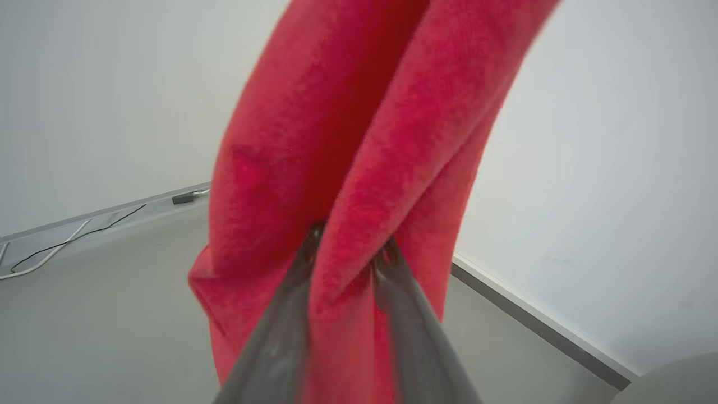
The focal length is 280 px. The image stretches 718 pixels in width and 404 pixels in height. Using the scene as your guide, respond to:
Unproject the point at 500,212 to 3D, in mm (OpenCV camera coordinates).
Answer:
(320, -27, 612)

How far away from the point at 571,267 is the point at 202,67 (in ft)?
2.98

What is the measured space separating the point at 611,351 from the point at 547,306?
138 millimetres

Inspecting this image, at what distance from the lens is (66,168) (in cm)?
54.1

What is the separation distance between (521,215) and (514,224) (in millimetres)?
28

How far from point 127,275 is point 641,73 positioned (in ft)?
3.43

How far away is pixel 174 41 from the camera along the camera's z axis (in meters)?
0.55

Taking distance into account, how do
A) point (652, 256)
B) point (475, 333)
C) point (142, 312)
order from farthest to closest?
point (475, 333) > point (142, 312) > point (652, 256)

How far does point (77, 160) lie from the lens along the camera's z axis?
54.8cm

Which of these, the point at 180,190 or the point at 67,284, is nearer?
the point at 67,284

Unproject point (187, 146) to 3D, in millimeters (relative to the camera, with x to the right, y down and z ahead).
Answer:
(-437, -200, 678)

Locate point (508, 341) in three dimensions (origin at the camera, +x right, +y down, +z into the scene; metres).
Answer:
(0.349, 0.274, 0.626)

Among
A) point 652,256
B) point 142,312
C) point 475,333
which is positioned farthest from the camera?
point 475,333

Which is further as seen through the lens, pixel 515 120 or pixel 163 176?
pixel 163 176

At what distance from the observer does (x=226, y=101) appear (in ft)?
2.22

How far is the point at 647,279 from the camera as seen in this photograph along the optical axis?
0.45 meters

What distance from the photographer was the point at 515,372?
0.57m

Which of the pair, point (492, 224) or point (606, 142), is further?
point (492, 224)

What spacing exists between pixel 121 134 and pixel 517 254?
0.92 m

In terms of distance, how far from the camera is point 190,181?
28.88 inches

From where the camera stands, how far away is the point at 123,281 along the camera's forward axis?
59.4 cm

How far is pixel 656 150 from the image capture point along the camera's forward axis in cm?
39.2
